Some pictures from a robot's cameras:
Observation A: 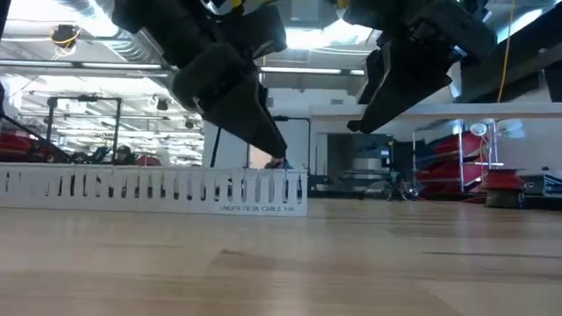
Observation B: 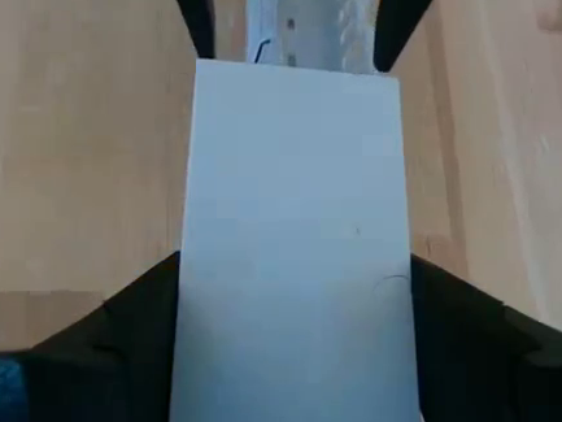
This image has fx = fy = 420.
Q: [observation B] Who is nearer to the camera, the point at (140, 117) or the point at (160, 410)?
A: The point at (160, 410) is nearer.
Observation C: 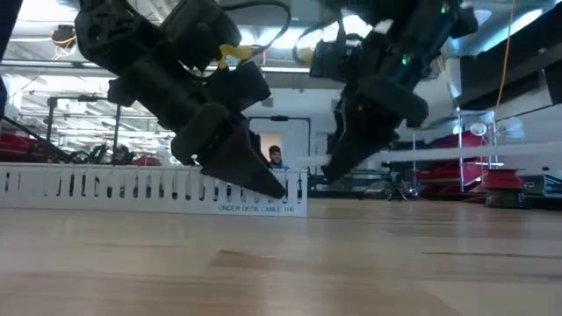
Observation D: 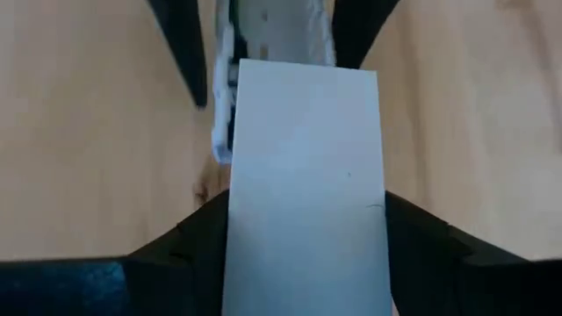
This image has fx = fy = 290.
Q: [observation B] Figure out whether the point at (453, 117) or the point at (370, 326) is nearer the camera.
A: That would be the point at (370, 326).
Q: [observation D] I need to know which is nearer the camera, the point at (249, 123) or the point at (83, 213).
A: It looks like the point at (249, 123) is nearer.
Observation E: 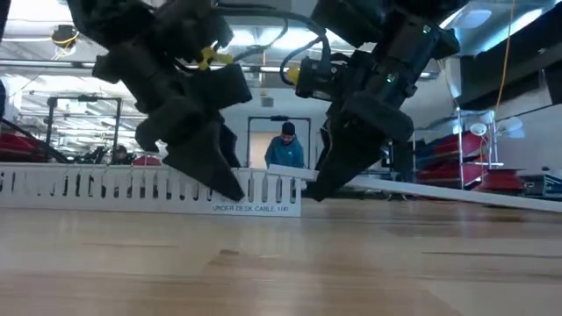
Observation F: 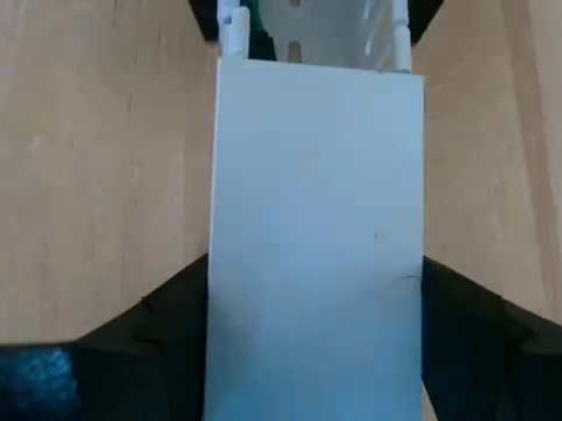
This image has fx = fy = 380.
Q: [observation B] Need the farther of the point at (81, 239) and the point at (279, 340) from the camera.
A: The farther one is the point at (81, 239).
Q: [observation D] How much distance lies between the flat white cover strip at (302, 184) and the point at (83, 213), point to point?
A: Just about 11.2 centimeters.
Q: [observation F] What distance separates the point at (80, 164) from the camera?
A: The camera is 12.4 centimeters from the point at (80, 164).
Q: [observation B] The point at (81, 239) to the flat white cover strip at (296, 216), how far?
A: Estimated: 12.8 centimeters.
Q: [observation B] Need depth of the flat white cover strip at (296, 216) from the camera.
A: 8.9 centimeters, roughly.
